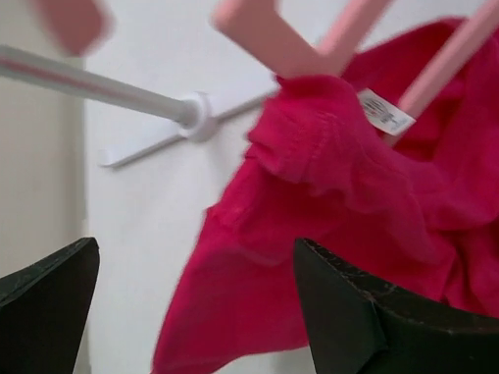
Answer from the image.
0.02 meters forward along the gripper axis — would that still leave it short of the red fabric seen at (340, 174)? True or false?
True
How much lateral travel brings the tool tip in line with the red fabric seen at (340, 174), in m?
Roughly 0.064 meters to the right.
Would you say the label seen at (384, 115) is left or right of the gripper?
Right.
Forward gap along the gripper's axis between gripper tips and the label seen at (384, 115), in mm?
95 millimeters more.
